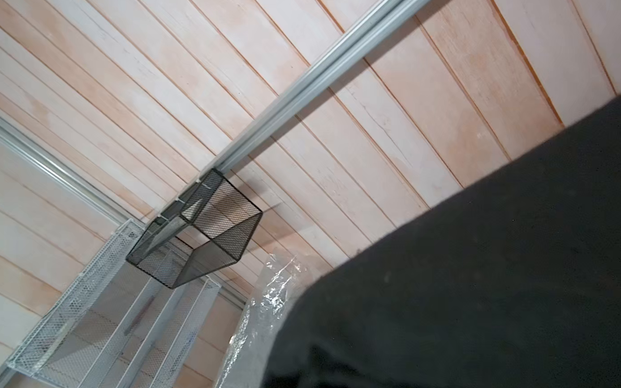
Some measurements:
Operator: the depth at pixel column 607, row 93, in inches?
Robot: 13.1 inches or so.
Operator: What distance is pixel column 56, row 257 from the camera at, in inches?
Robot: About 28.5 inches.
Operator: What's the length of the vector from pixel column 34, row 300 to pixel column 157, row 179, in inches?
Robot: Just about 14.5 inches.
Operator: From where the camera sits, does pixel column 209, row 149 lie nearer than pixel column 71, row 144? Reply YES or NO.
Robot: YES
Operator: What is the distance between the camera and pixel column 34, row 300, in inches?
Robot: It's 26.8 inches away.
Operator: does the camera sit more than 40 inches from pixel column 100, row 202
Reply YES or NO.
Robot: NO
